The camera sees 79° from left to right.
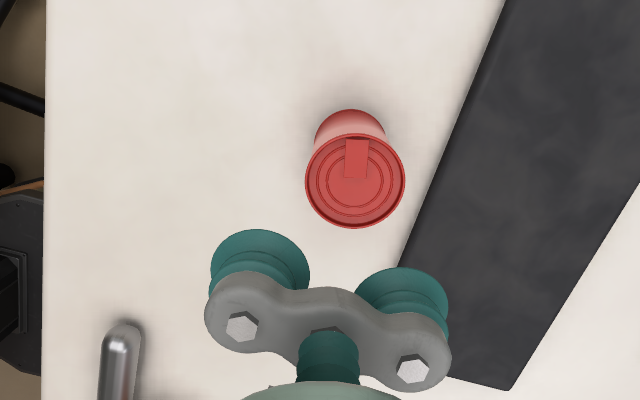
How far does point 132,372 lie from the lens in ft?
1.34

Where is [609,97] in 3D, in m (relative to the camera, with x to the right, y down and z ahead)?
(0.216, -0.077, 0.291)

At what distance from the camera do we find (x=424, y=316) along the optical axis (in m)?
0.11

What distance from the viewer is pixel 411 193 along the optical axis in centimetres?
34.4

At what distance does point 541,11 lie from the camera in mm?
272

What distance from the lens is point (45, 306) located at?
1.343ft

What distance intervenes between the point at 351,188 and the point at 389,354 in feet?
0.48

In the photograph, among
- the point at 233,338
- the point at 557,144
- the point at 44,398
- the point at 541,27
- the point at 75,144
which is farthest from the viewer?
the point at 44,398

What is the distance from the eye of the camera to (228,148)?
33.7 cm

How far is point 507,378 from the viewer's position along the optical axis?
393 mm

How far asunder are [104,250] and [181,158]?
0.13 m

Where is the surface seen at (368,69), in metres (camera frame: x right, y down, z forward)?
(0.038, -0.103, 0.308)

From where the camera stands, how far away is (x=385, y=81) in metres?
0.31

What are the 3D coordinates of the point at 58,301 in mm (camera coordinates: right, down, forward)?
(-271, 105, 404)

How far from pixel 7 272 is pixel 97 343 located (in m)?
0.68

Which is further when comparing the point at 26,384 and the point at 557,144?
the point at 26,384

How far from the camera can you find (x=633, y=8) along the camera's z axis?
26.9cm

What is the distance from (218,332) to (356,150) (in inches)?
5.91

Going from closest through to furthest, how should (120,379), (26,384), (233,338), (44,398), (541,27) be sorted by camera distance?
(233,338), (541,27), (120,379), (44,398), (26,384)

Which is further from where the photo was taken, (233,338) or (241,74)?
(241,74)

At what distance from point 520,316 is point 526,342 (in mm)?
32

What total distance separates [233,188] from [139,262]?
0.417 feet
